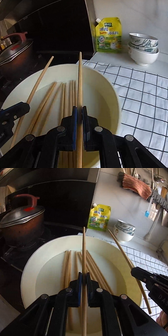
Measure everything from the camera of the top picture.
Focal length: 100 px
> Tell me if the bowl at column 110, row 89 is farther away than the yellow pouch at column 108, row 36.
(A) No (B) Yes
A
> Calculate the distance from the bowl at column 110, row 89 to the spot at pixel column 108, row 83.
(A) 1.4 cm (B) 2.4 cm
A
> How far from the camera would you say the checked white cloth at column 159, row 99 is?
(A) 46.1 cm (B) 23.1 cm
B
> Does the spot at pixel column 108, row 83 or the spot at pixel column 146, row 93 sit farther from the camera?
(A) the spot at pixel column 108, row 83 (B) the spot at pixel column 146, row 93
B
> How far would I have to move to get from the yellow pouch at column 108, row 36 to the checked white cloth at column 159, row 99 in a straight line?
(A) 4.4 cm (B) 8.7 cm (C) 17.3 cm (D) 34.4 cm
D
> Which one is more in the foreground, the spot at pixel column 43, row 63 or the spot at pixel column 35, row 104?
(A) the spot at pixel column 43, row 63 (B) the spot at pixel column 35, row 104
B
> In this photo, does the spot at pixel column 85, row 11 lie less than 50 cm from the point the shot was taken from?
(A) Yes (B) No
A
